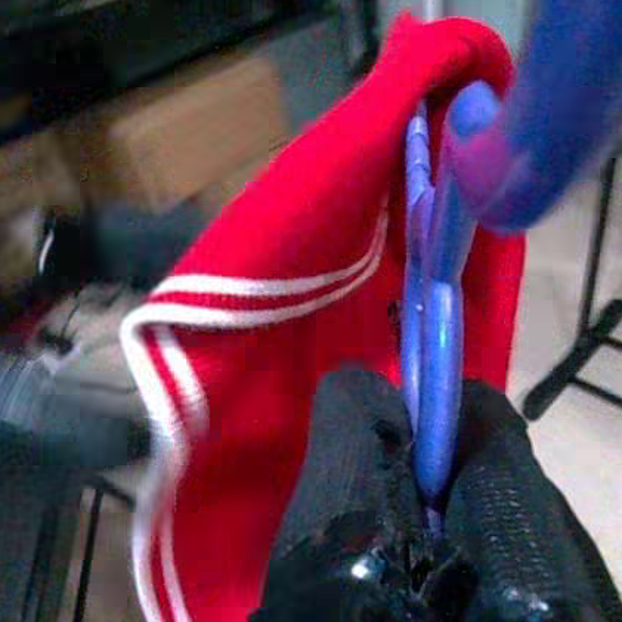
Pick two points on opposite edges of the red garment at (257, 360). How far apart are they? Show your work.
True size: about 12.2 cm
Endpoints: (138, 585), (436, 22)
Size in pixels = sqrt((436 - 138)^2 + (585 - 22)^2) = 637 px
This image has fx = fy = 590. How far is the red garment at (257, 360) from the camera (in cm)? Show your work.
Depth = focal length * true size / size in pixels = 590 * 12.2 / 637 = 11.3 cm
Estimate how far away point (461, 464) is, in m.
0.071
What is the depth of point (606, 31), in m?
0.045
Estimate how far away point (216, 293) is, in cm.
10.0
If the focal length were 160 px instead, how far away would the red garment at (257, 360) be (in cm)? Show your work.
Depth = focal length * true size / size in pixels = 160 * 12.2 / 637 = 3.1 cm
